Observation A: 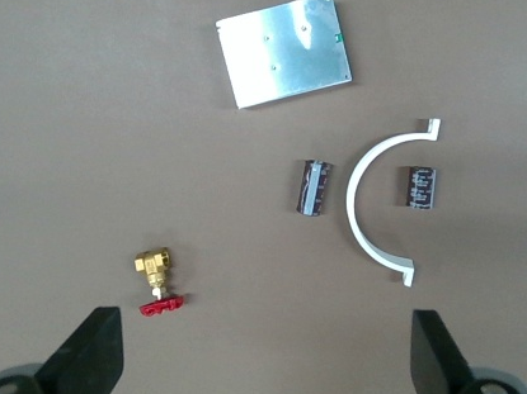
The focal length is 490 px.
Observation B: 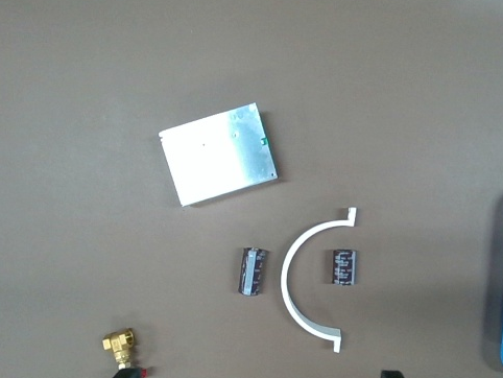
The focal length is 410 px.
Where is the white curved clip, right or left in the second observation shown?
right
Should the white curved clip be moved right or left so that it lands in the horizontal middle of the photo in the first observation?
left
